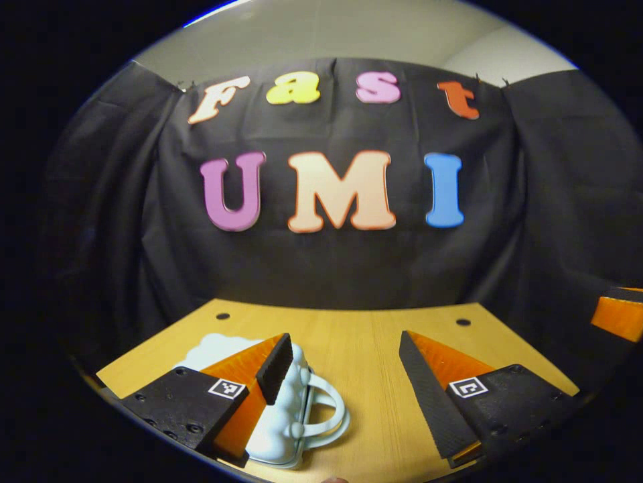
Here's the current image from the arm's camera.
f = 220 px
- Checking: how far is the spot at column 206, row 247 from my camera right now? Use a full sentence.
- Measured from the camera, the spot at column 206, row 247 is 795 mm away.
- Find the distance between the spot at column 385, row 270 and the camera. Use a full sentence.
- The camera's distance to the spot at column 385, row 270 comes out to 714 mm.
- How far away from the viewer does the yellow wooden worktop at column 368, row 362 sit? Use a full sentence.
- From where the picture was taken, the yellow wooden worktop at column 368, row 362 is about 428 mm away.
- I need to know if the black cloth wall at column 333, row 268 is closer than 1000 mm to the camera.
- Yes.
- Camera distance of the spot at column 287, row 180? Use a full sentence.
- The range from the camera to the spot at column 287, row 180 is 693 mm.
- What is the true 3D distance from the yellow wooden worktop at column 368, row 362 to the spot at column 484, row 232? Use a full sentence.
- The real-world distance between the yellow wooden worktop at column 368, row 362 and the spot at column 484, row 232 is approximately 632 mm.
